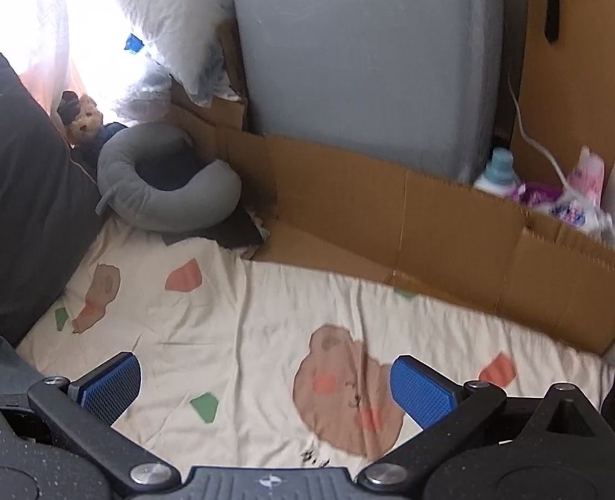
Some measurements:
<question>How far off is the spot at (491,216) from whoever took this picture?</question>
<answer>approximately 56.2 centimetres</answer>
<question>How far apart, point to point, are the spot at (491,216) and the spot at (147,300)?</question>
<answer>approximately 58.6 centimetres</answer>
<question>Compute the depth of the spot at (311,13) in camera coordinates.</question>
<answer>approximately 57.1 centimetres</answer>
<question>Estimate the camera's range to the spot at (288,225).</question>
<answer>approximately 87.2 centimetres</answer>
